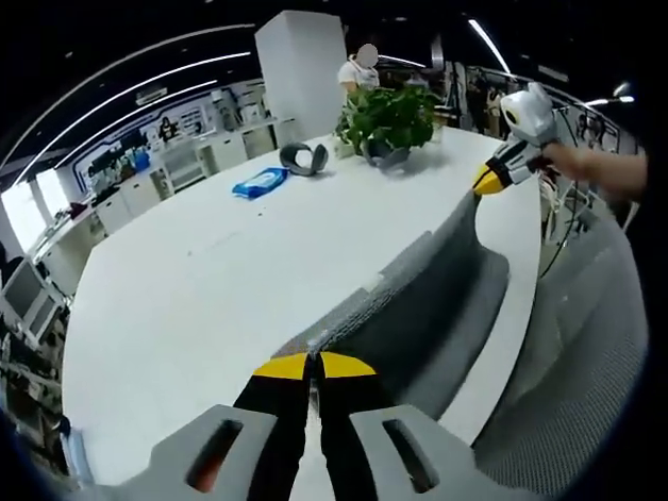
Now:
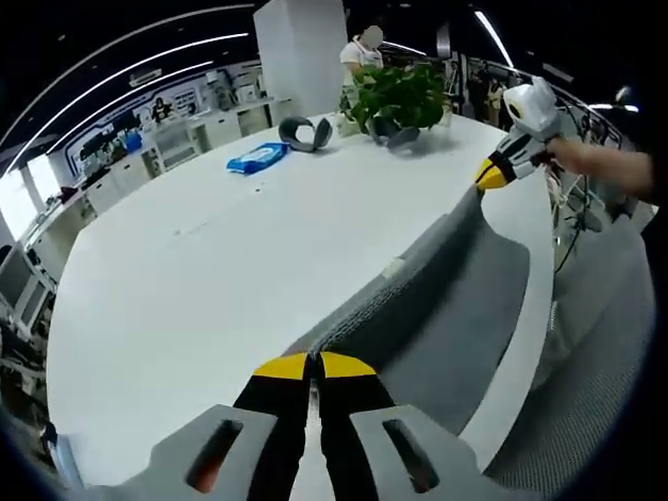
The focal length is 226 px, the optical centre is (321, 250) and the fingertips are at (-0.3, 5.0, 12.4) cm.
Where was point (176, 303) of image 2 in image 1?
[187, 313]
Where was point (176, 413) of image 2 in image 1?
[180, 412]
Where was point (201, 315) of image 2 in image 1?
[210, 323]
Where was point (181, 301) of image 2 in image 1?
[192, 312]
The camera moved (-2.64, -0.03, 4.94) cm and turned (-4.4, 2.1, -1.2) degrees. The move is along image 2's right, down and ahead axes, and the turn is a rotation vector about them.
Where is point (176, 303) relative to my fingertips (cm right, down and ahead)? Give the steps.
Match in image 1: (187, 313)
Lens distortion: too large to triangulate
Estimated depth ~ 26.7 cm
Right of the camera ~ -20.7 cm
Down from the camera ~ 7.6 cm
Offset = (right, down, depth) - fingertips = (-20.7, 7.6, 26.7) - (-0.3, 5.0, 12.4) = (-20.4, 2.6, 14.3) cm
Is that point where the fingertips would close? no
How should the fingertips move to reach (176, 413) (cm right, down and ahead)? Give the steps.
Match in image 1: (180, 412)
Lens distortion: too large to triangulate
Estimated depth ~ 15.6 cm
Right of the camera ~ -15.7 cm
Down from the camera ~ 17.6 cm
Offset = (right, down, depth) - fingertips = (-15.7, 17.6, 15.6) - (-0.3, 5.0, 12.4) = (-15.4, 12.6, 3.2) cm
Is that point where the fingertips would close? no
